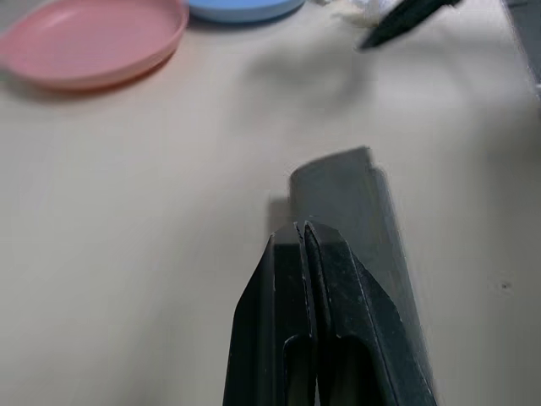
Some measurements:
I'd like the distance from the camera to point (293, 57). [centimeters]
About 34.0 cm from the camera.
what depth is point (331, 57) at
[centimeters]
Roughly 33.5 cm.
Out of point (256, 14) and point (283, 301), which is closer in?
Looks like point (283, 301).
Depth of point (348, 218) from the viewer (centimeters)?
19.2 cm.
Determine whether point (330, 97) is located at a distance greater than 10 cm from the camera.
Yes.
Distance of point (291, 101) from the lens (centimeters)?
Close to 30.1 cm.
